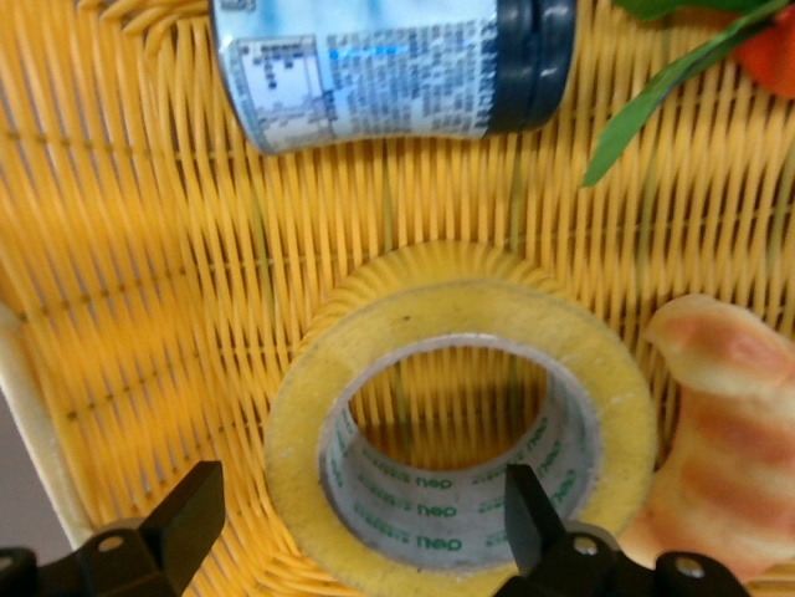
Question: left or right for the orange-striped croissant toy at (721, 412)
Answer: Looks like right.

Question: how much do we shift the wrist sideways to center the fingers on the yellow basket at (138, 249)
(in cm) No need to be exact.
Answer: It comes to 7 cm to the left.

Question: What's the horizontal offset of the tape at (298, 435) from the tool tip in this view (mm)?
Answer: Should be 17 mm to the left.

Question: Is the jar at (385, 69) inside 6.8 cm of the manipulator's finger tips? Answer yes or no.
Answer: no

